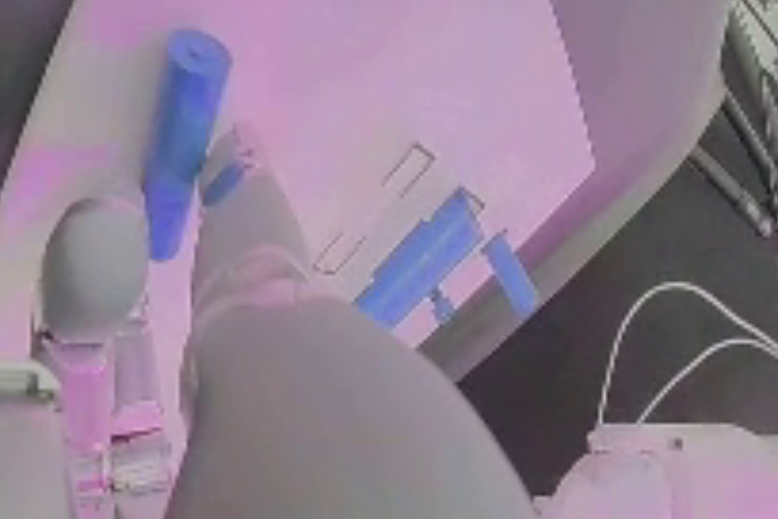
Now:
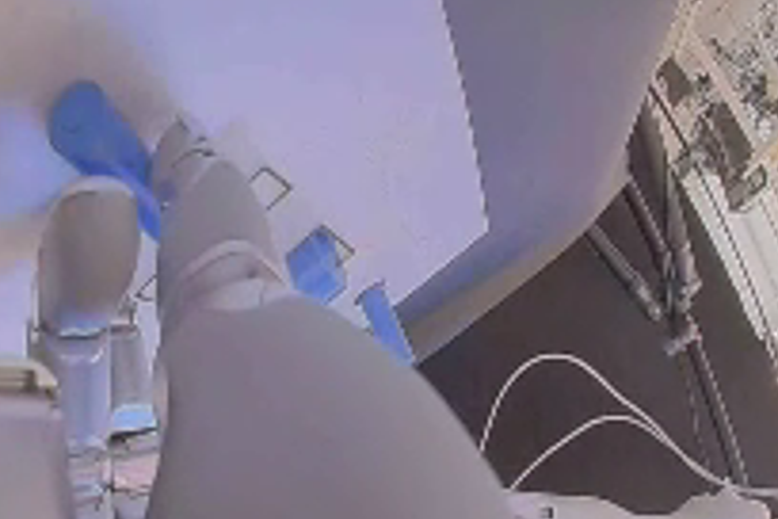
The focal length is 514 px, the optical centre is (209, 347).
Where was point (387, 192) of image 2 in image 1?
[506, 148]
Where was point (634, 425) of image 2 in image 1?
[754, 346]
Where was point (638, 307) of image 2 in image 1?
[748, 225]
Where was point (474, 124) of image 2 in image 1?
[576, 74]
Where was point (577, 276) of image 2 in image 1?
[686, 200]
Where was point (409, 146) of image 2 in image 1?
[523, 104]
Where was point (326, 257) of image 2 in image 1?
[463, 213]
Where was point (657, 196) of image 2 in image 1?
[756, 107]
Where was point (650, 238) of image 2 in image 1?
[753, 152]
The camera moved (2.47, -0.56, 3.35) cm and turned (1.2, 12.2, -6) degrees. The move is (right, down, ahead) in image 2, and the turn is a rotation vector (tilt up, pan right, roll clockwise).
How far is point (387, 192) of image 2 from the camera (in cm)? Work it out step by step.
In image 1: (506, 148)
Lens distortion: too large to triangulate
Depth ≈ 21.9 cm
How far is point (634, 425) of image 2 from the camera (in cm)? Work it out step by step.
In image 1: (754, 346)
Lens distortion: too large to triangulate
Depth ≈ 59.3 cm
